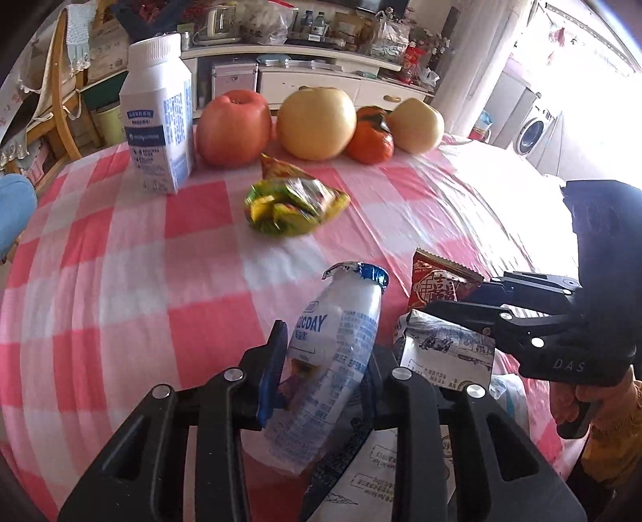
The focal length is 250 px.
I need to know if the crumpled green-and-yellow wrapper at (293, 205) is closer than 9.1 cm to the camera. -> no
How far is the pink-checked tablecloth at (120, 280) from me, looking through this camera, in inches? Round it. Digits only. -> 5
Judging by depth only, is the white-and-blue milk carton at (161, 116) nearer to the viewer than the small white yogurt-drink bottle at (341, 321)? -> no
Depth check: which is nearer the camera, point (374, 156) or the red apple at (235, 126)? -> red apple at (235, 126)
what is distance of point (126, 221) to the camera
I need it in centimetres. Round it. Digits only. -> 15
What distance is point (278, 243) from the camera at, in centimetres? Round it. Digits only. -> 17
